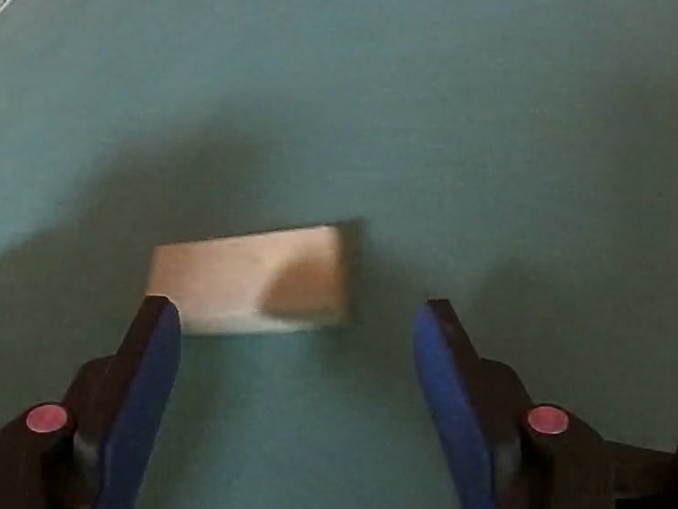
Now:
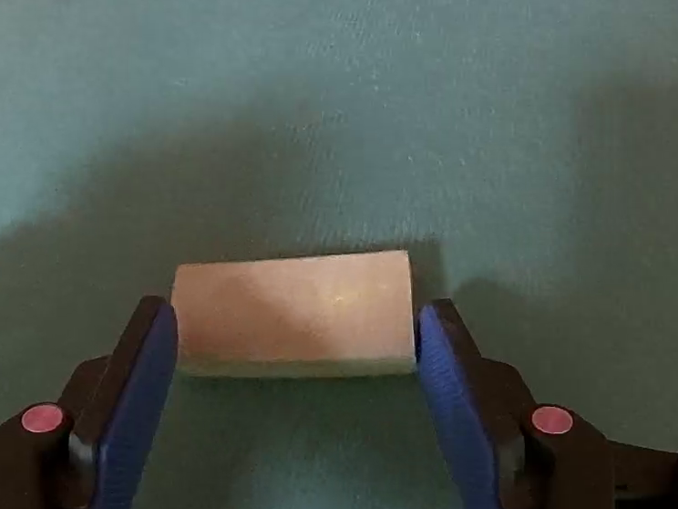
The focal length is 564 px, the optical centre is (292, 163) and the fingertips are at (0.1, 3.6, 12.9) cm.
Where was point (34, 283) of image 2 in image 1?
[40, 283]
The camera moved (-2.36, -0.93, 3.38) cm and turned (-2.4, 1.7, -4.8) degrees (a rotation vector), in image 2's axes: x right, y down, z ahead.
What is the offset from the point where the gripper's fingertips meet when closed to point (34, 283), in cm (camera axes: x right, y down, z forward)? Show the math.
Match in image 1: (40, 283)
Lens distortion: large, but it has little effect on this depth
Without the rotation = (40, 283) rotated by (2.4, -1.7, 4.8) degrees = (13, 238)
Parallax in y = 238 − 283 = -45 px
Pixels from centre = 238 − 163 = 75 px
Depth = (focal length × move down − pixels from centre × move ahead) ÷ parallax = (564 × (-0.93) − 75 × 3.38) ÷ (-45) = (-524.52 − 253.5) ÷ (-45) = -778.02 ÷ (-45) = 17.3 cm
Right of the camera ≈ -8.7 cm
Down from the camera ≈ 4.0 cm
From the fingertips = (right, down, depth) − fingertips = (-8.7, 4.0, 17.3) − (0.1, 3.6, 12.9) = (-8.8, 0.4, 4.4) cm
Is that point where the fingertips would close? no
